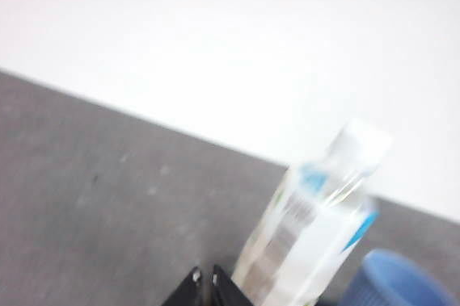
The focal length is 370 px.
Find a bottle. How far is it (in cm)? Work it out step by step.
Pixel: (320, 211)
Endpoints: (275, 192), (353, 247)
Size in pixels = sqrt((353 - 275)^2 + (247 - 192)^2) = 95 px
Actual size ≈ 6.1 cm
Distance = focal length * actual size / size in pixels = 370 * 6.1 / 95 = 23.8 cm
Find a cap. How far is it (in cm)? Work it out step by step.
Pixel: (361, 144)
Endpoints: (339, 133), (382, 156)
Size in pixels = sqrt((382 - 339)^2 + (156 - 133)^2) = 49 px
Actual size ≈ 2.9 cm
Distance = focal length * actual size / size in pixels = 370 * 2.9 / 49 = 21.9 cm
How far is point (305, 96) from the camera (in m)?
0.75
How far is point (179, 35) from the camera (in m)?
0.66
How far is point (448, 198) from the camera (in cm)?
92.0
